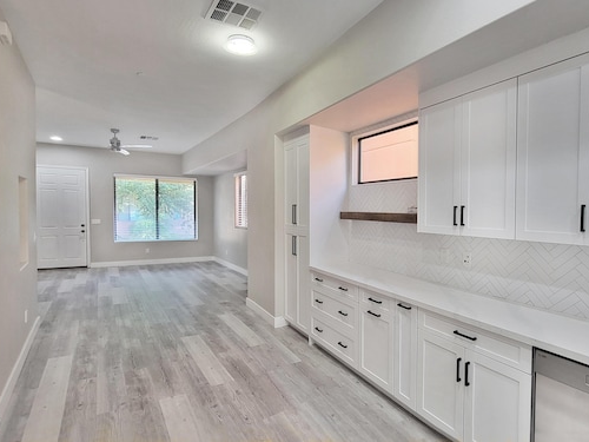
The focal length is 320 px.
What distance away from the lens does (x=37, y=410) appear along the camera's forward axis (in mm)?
2409

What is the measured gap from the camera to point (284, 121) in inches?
146

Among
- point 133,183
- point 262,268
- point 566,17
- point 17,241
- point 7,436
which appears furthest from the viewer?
point 133,183

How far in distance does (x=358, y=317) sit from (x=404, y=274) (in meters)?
0.61

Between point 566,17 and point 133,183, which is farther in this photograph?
point 133,183

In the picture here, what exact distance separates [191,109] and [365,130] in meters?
2.60

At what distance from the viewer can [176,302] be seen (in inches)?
204

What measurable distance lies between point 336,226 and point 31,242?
3.38 metres

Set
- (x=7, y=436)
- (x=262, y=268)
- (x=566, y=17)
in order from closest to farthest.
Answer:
(x=566, y=17)
(x=7, y=436)
(x=262, y=268)

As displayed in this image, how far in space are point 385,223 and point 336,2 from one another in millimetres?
1909

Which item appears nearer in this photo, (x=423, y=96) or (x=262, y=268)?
(x=423, y=96)

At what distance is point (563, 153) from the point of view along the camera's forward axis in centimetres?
165

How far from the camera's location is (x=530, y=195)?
1.79 m

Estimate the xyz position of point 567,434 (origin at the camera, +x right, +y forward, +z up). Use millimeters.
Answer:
(1275, 1482, -995)

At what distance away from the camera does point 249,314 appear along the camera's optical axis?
4.59 m

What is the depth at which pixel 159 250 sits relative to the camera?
8741mm

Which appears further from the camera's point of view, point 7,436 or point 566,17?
point 7,436

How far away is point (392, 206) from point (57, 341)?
390cm

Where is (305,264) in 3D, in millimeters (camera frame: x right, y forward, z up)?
(131, 3609, -485)

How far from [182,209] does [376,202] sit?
689 centimetres

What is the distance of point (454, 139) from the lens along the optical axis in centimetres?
220

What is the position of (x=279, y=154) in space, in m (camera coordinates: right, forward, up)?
(-0.17, 4.01, 0.81)

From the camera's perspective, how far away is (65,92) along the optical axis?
4114mm
